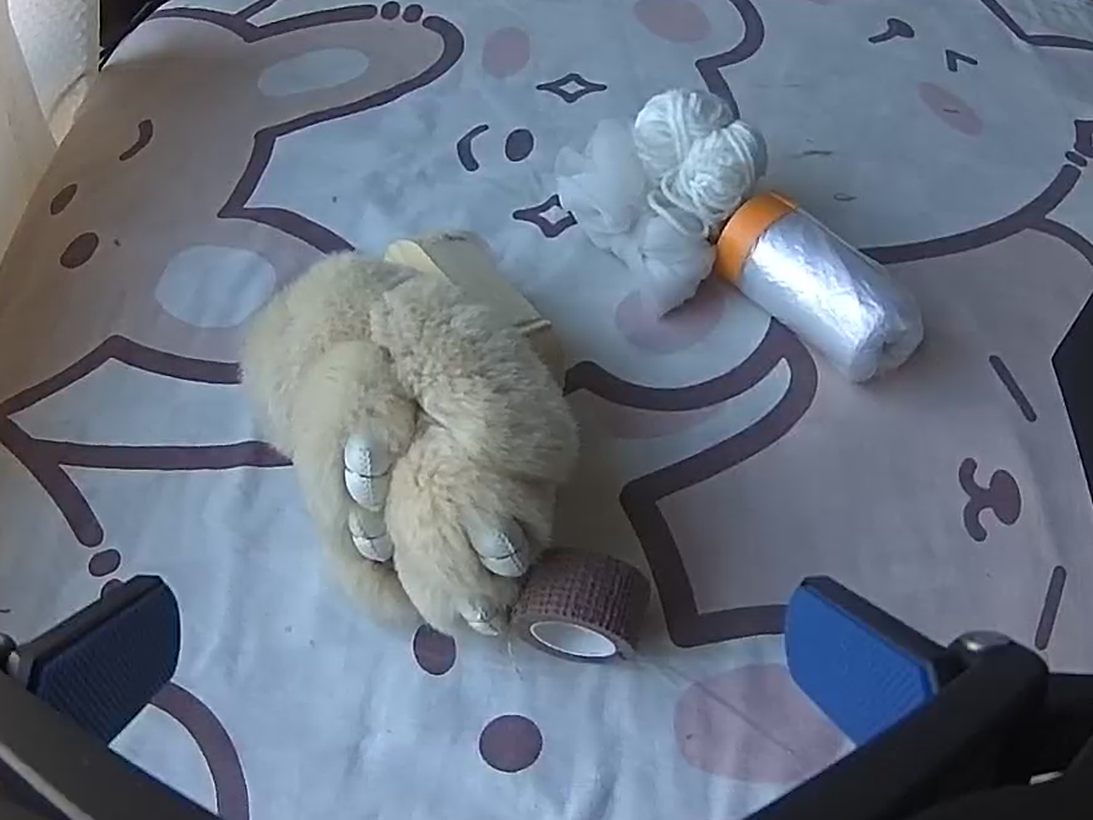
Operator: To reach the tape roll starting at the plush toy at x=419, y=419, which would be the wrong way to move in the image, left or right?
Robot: left
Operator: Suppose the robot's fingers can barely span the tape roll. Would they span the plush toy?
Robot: no
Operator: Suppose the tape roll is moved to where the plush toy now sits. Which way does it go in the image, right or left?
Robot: left
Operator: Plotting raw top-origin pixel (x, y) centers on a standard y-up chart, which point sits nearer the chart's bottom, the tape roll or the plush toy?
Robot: the plush toy
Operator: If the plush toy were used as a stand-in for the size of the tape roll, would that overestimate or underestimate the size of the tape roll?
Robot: overestimate
